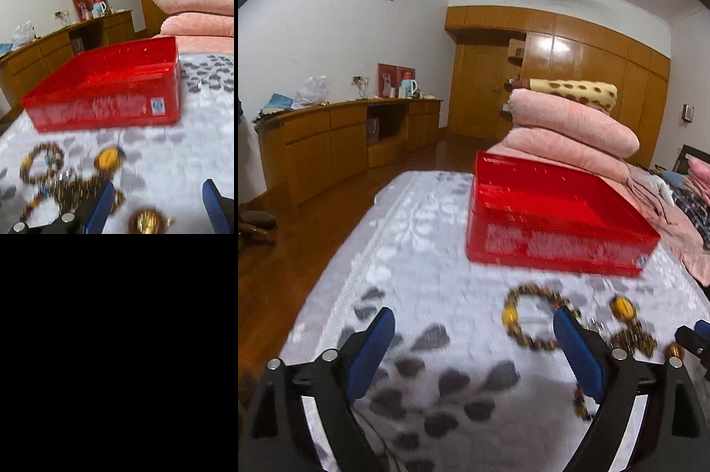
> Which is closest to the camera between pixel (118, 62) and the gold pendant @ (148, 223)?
Looking at pixel (118, 62) and the gold pendant @ (148, 223), the camera sits closer to the gold pendant @ (148, 223).
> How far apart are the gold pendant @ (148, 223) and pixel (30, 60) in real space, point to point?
Between the gold pendant @ (148, 223) and pixel (30, 60), the distance is 67.4 inches.
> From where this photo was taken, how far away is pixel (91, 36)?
The z-distance from the camera to pixel (91, 36) is 88.4 inches.
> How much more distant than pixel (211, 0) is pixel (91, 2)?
The depth offset of pixel (91, 2) relative to pixel (211, 0) is 70.3 inches.
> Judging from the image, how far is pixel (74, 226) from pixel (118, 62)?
A straight line from pixel (74, 226) to pixel (118, 62) would be 15.5 inches long.
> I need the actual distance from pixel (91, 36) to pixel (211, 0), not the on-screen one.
The 3D distance between pixel (91, 36) and pixel (211, 0) comes to 73.0 inches.
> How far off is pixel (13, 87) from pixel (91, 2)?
Measured in 3D, the distance from pixel (91, 2) to pixel (13, 87) is 74.2 inches.
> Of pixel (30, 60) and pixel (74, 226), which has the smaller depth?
Pixel (30, 60) and pixel (74, 226) differ in depth, and the closer of them is pixel (74, 226).
